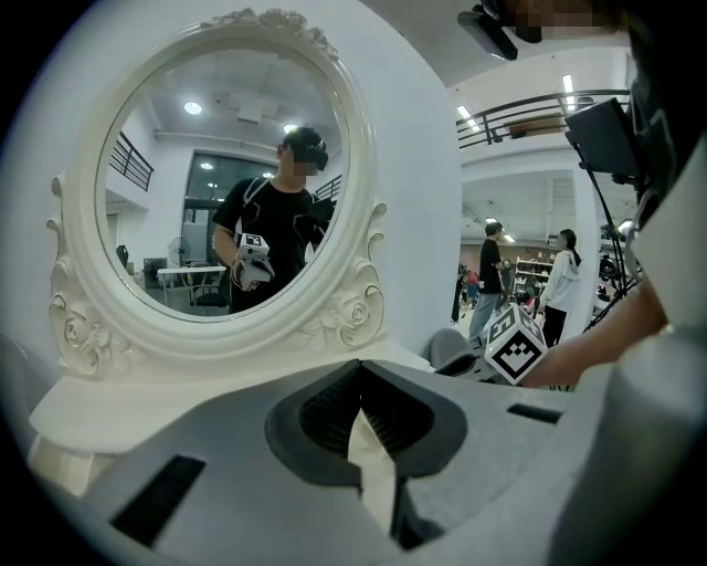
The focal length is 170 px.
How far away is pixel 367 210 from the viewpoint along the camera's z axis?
0.307 m

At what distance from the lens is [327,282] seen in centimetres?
28.3

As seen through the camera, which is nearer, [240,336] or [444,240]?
[240,336]

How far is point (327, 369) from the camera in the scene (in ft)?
0.296

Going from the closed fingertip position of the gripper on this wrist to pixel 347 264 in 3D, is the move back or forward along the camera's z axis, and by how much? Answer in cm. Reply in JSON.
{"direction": "forward", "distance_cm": 19.3}

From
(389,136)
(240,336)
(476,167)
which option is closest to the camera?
(240,336)

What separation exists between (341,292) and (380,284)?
11.5 cm

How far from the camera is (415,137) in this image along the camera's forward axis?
0.389 metres

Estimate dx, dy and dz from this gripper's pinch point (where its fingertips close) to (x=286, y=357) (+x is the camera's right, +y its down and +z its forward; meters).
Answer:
(-0.132, 0.085, 0.159)

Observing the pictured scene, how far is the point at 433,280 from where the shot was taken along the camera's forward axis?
0.545 meters

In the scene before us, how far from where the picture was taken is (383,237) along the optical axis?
13.55 inches

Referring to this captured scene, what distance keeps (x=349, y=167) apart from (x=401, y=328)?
0.440 m

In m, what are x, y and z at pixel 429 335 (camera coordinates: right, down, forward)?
(0.283, 0.214, 0.594)

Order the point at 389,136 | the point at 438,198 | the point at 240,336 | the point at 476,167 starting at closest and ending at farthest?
the point at 240,336 < the point at 389,136 < the point at 438,198 < the point at 476,167

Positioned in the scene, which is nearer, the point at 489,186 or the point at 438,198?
the point at 438,198

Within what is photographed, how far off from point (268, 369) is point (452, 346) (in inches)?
26.82

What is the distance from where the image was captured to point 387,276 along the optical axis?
0.399 m

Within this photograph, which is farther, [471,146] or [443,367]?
[471,146]

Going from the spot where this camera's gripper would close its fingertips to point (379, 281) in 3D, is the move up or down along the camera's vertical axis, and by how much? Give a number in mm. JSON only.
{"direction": "up", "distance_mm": 51}

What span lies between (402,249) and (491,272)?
6.101 ft

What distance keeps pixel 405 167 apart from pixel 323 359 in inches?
19.75

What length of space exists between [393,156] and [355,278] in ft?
1.030

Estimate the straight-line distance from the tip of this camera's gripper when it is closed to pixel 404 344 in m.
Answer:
0.446

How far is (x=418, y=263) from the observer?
1.543ft

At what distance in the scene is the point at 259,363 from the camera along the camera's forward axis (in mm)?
240

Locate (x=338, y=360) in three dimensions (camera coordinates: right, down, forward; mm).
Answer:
(-36, 169, 327)

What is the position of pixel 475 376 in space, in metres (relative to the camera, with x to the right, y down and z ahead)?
(0.174, 0.140, 0.191)
